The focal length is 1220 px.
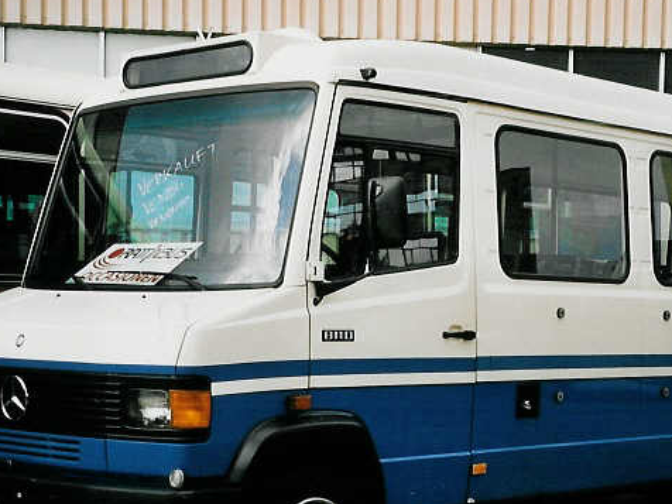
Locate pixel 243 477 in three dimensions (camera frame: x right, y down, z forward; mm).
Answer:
(-397, 974, 5300)

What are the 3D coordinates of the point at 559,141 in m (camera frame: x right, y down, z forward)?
(1.29, -0.63, 6.99)

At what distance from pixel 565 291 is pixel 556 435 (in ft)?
2.66

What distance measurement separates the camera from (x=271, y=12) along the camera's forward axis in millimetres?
14481

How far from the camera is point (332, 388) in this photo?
575 cm

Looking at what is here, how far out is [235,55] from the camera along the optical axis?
6.16m

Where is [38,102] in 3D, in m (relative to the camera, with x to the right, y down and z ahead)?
(-1.85, -0.94, 7.80)

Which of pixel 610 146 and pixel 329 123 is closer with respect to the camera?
pixel 329 123

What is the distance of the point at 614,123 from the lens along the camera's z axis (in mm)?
7276

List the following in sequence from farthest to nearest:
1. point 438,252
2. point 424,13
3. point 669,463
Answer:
point 424,13
point 669,463
point 438,252

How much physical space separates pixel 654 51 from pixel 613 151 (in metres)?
7.90

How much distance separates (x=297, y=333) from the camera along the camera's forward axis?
5.58 metres

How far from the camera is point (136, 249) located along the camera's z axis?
20.0 ft

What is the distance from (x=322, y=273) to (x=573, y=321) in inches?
73.8

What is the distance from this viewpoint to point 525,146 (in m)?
6.78

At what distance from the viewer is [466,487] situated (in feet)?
20.8

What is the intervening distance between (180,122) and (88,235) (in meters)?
0.75

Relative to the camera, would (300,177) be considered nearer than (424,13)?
Yes

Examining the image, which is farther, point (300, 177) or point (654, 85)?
point (654, 85)

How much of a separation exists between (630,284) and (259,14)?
827 cm

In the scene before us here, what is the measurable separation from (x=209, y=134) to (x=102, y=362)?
52.0 inches

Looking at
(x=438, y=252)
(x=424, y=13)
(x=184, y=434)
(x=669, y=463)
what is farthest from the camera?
(x=424, y=13)

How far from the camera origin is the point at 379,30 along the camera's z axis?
47.8ft
